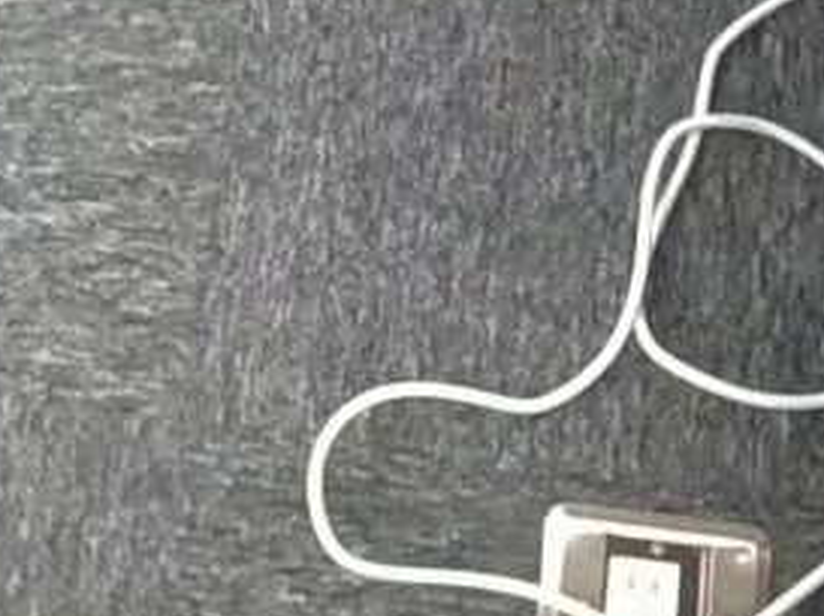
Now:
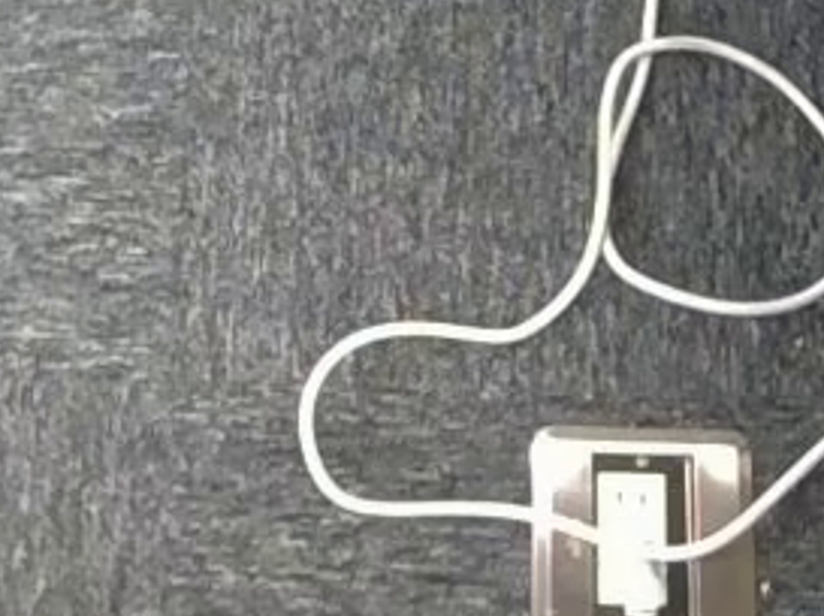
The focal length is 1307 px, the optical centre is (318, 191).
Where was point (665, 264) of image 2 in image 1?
[698, 347]
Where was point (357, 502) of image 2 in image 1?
[359, 563]
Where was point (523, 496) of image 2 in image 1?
[531, 573]
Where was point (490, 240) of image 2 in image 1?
[520, 306]
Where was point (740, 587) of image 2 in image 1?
out of view
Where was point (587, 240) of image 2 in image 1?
[619, 315]
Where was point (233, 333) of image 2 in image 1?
[250, 377]
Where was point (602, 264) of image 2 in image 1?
[632, 341]
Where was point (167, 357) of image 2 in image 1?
[181, 395]
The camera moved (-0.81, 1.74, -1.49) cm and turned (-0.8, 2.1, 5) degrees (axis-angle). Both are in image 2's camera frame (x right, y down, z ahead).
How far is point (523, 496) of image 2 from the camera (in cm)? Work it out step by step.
Same point in image 1: (531, 573)
Lens distortion: small
Without the rotation = (531, 573) rotated by (0.8, -2.1, -5) degrees = (513, 533)
Shift in y = 533 − 496 = 37 px
Pixels from centre = 533 − 191 = 342 px
Depth = (focal length × move down − pixels from centre × move ahead) ÷ shift = (1307 × 1.74 − 342 × (-1.49)) ÷ 37 = (2274.18 − (-509.58)) ÷ 37 = 2783.76 ÷ 37 = 75.2 cm
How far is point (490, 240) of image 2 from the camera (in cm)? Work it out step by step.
Same point in image 1: (520, 306)
Lens distortion: small
Without the rotation = (520, 306) rotated by (0.8, -2.1, -5) degrees = (479, 271)
Shift in y = 271 − 240 = 31 px
Pixels from centre = 271 − 191 = 80 px
Depth = (focal length × move down − pixels from centre × move ahead) ÷ shift = (1307 × 1.74 − 80 × (-1.49)) ÷ 31 = (2274.18 − (-119.2)) ÷ 31 = 2393.38 ÷ 31 = 77.2 cm
